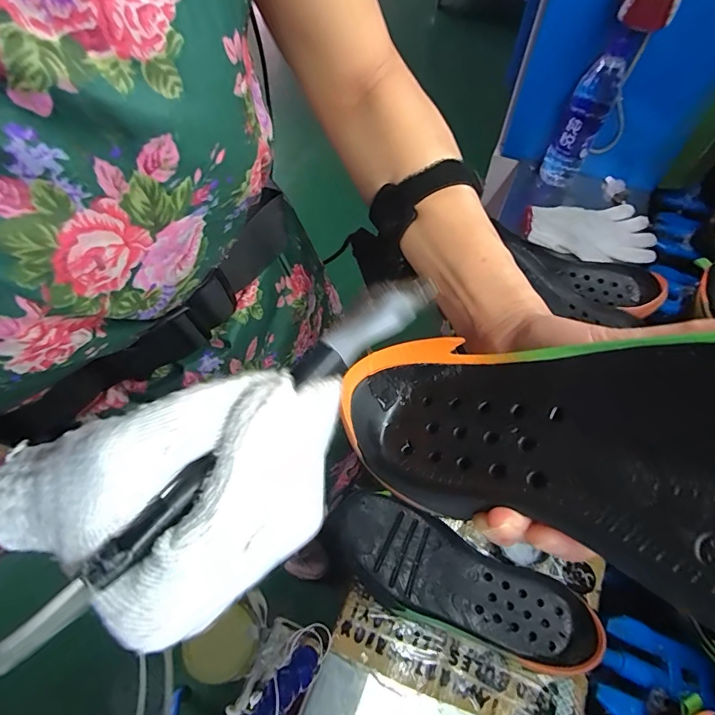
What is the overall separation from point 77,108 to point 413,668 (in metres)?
0.50

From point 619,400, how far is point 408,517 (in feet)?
1.11

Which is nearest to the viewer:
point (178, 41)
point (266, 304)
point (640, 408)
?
point (178, 41)

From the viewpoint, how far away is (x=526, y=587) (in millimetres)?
445

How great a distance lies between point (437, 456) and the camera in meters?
0.23

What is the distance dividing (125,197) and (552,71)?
80.4 centimetres

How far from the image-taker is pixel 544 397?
204 mm

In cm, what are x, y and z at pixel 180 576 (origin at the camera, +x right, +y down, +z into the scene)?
(-5.6, 7.0, 14.0)

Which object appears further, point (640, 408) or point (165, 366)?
point (165, 366)

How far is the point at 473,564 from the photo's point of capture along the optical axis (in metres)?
0.46

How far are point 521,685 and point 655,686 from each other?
144mm

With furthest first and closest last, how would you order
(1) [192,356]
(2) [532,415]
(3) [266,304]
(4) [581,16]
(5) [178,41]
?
1. (4) [581,16]
2. (3) [266,304]
3. (1) [192,356]
4. (2) [532,415]
5. (5) [178,41]

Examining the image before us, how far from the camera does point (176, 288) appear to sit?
0.23 m

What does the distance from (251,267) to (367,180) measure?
4.08 inches

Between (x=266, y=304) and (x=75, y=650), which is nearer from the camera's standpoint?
(x=266, y=304)

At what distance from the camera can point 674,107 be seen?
0.71 m

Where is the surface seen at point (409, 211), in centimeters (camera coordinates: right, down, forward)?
(3.4, -9.6, 29.1)

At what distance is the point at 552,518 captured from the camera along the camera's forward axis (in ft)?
0.56

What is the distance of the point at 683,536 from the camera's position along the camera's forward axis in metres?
0.15

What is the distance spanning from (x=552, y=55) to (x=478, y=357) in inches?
28.93

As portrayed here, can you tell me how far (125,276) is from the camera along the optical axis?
0.630ft

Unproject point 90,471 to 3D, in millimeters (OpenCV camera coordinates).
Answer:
(-90, 38, 149)
